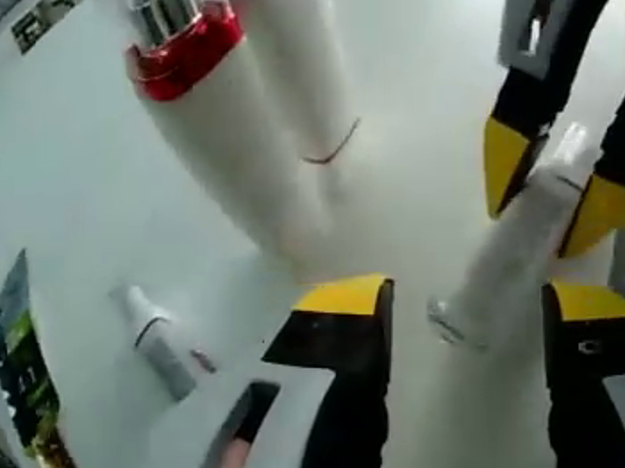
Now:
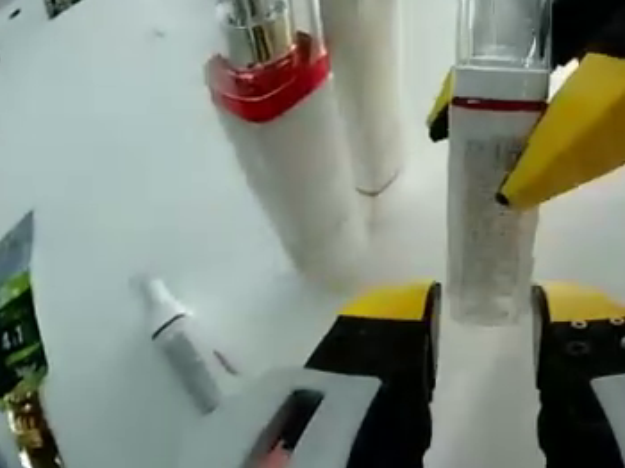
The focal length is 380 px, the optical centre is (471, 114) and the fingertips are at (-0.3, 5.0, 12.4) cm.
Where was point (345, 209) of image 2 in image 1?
[292, 182]
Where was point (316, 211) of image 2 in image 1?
[257, 187]
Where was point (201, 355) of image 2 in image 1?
[178, 357]
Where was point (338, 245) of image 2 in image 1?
[292, 222]
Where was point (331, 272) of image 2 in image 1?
[291, 251]
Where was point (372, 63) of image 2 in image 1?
[294, 22]
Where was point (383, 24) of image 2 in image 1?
out of view
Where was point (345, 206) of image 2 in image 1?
[291, 178]
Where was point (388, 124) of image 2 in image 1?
[327, 84]
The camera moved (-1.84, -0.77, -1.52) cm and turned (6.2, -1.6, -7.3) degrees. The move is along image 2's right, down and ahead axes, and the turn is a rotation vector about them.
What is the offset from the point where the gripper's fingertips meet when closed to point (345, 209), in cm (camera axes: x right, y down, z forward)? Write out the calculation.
Same point in image 1: (292, 182)
Lens distortion: too large to triangulate
Depth ~ 15.5 cm
Right of the camera ~ -5.5 cm
Down from the camera ~ 4.2 cm
From the fingertips = (right, down, depth) - fingertips = (-5.5, 4.2, 15.5) - (-0.3, 5.0, 12.4) = (-5.2, -0.8, 3.1) cm
Would the fingertips close on that exact spot? no
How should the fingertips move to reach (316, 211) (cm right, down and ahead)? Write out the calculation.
Same point in image 1: (257, 187)
Lens distortion: too large to triangulate
Depth ~ 13.8 cm
Right of the camera ~ -6.1 cm
Down from the camera ~ 3.9 cm
From the fingertips = (right, down, depth) - fingertips = (-6.1, 3.9, 13.8) - (-0.3, 5.0, 12.4) = (-5.8, -1.1, 1.4) cm
Would the fingertips close on that exact spot? no
